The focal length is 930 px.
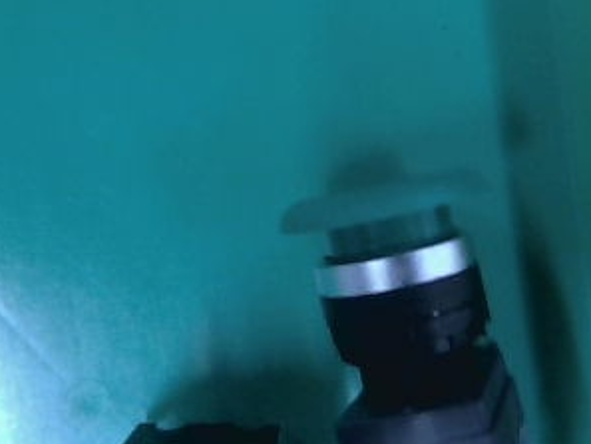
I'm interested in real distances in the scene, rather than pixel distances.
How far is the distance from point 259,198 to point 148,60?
3.6cm

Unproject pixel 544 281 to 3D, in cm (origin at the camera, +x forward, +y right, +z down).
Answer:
(19.1, 5.2, 1.3)

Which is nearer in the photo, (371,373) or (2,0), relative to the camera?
(371,373)

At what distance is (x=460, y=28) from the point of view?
0.614ft

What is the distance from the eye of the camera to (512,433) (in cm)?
16.7

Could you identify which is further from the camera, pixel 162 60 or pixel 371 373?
pixel 162 60

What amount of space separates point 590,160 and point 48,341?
117 millimetres

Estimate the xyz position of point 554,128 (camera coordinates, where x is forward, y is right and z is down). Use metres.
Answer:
(0.188, 0.054, -0.019)

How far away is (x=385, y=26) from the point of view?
0.617 ft

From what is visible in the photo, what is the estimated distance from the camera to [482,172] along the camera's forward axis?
0.190 m

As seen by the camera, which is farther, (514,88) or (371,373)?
(514,88)

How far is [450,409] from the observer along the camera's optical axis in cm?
15.5

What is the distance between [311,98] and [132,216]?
0.145ft

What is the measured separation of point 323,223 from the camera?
18.9 centimetres

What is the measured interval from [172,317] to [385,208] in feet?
0.164

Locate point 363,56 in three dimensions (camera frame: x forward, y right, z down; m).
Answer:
(0.189, 0.014, -0.034)

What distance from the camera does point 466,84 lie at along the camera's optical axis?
18.8cm

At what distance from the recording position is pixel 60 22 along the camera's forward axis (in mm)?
192

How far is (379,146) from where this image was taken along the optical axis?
19.1cm

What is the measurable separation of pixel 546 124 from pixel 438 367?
5.8 centimetres

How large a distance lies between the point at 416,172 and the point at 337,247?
2.4 cm
